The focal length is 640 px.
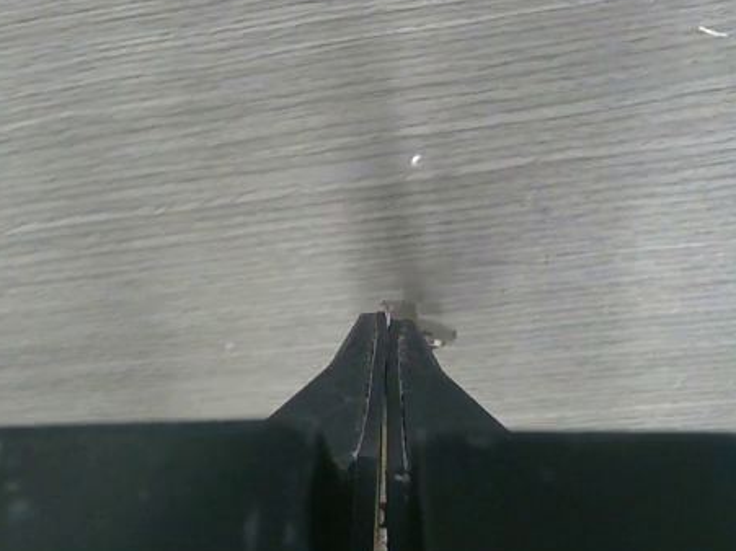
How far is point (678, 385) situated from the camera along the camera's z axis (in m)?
0.201

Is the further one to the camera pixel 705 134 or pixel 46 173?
pixel 46 173

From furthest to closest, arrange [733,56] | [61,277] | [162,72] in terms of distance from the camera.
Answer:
[61,277] > [162,72] > [733,56]

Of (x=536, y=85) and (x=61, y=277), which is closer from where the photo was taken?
(x=536, y=85)

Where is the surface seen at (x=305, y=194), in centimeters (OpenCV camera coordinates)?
(-2.0, -2.6, 21.0)

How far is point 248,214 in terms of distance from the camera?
21.5cm

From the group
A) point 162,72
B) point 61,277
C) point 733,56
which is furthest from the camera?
point 61,277

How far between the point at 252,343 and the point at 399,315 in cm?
5.2

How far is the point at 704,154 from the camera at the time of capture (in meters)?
0.186

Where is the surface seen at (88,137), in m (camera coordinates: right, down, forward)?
(-0.094, -0.047, 0.219)

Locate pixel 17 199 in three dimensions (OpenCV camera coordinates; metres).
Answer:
(-0.123, -0.027, 0.228)

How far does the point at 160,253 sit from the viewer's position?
0.223 meters

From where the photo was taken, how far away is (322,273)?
214 millimetres

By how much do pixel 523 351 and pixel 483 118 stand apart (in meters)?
0.076

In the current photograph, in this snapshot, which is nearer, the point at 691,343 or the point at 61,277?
the point at 691,343

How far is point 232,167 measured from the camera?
0.212m

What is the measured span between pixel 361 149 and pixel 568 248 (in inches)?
2.87

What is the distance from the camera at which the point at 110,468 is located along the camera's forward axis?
0.114 feet

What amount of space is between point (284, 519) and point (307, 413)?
2.11 inches

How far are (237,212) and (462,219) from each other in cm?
7.5

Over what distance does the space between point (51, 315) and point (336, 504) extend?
8.56 inches

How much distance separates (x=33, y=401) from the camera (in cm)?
24.2

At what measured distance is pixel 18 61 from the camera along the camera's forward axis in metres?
0.218
